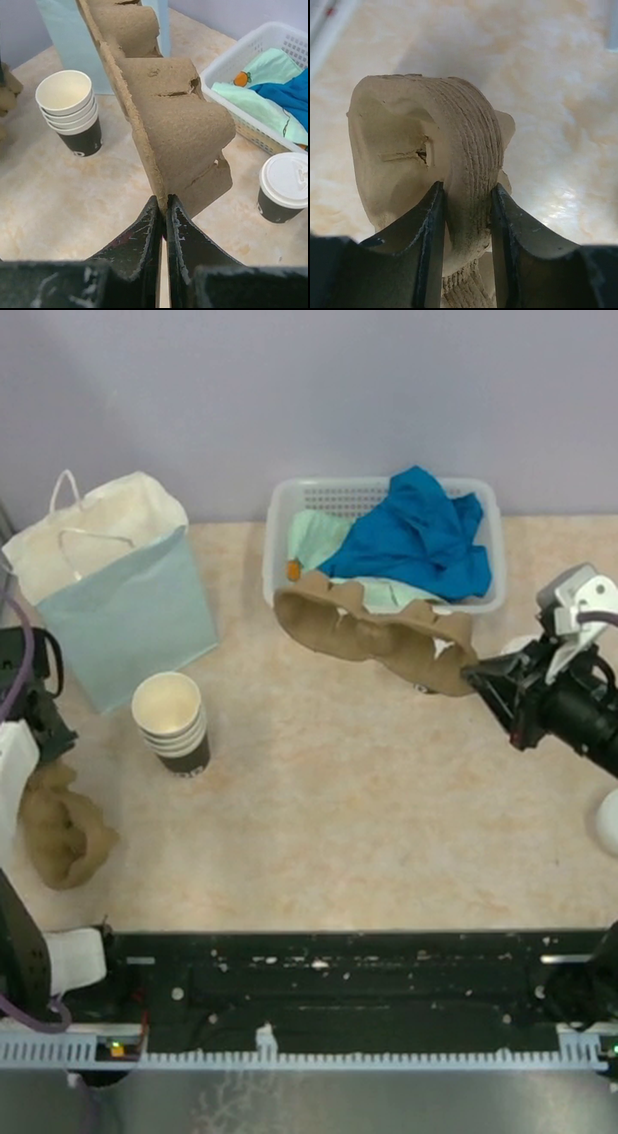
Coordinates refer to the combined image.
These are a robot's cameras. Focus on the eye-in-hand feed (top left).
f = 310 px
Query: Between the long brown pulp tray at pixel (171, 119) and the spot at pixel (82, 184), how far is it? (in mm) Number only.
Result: 486
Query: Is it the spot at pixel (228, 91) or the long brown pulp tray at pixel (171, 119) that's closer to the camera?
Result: long brown pulp tray at pixel (171, 119)
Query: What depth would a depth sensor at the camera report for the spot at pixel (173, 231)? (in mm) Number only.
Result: 97
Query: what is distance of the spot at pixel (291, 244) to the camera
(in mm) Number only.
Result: 496
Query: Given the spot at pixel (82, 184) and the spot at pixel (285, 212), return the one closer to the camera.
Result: spot at pixel (285, 212)
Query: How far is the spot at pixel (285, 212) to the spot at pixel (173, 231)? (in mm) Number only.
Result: 407
